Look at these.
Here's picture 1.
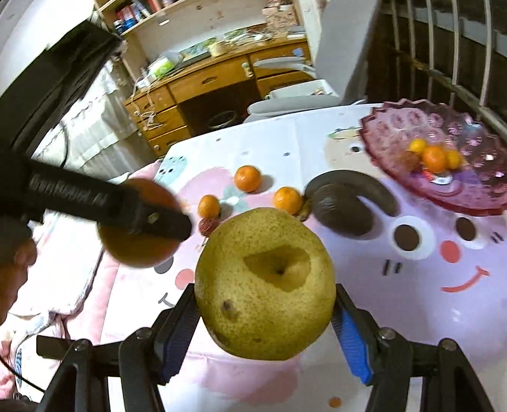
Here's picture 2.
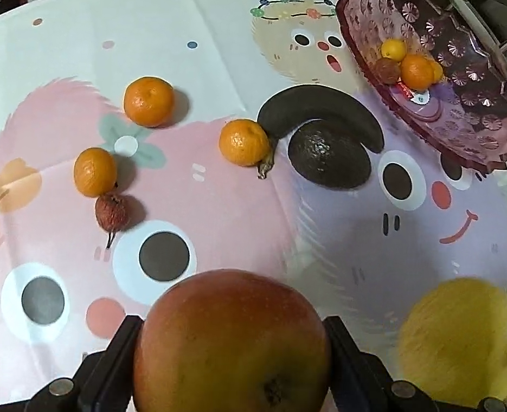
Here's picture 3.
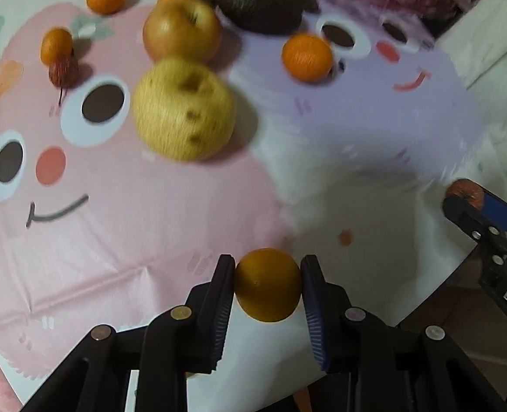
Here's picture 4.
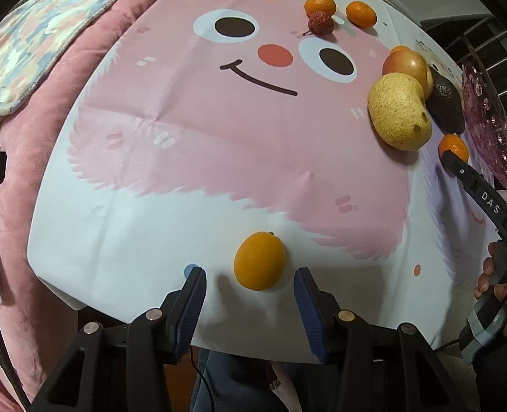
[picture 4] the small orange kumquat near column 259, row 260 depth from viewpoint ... 0.123 metres.
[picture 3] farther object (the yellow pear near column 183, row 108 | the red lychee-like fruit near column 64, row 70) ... The red lychee-like fruit.
